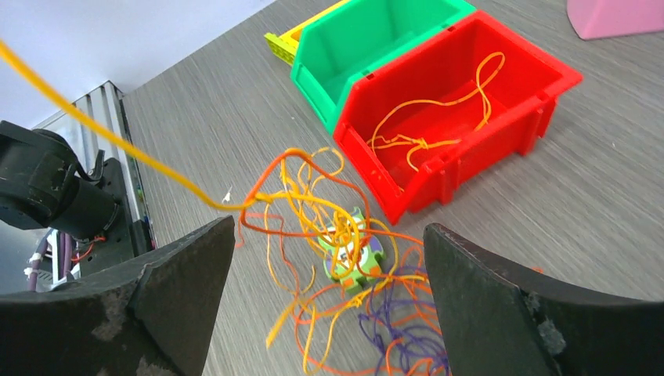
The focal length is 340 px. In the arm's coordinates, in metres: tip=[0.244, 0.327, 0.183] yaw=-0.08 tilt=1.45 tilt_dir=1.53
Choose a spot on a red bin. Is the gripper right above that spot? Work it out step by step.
Red bin: pixel (432, 74)
Where the gripper would land: (384, 312)
Offset right in the picture ≈ 0.074 m
Offset up in the picture ≈ 0.218 m
Picture right, in the arm's axes = (cos(yaw), sin(yaw)) = (cos(-0.08), sin(-0.08)) = (0.997, -0.080)
Picture up, in the arm's axes = (-sin(yaw), cos(yaw)) = (0.080, 0.997)
Move = offset right × picture right + offset up × picture up = 0.074 × (0.997, -0.080) + 0.218 × (0.080, 0.997) = (0.091, 0.211) m
New position = tip + move = (0.244, 0.327) + (0.091, 0.211) = (0.335, 0.538) m
Distance to move = √(0.091² + 0.211²) = 0.230 m
Lined up (within 0.02 m)? 0.230 ≥ 0.02, so no
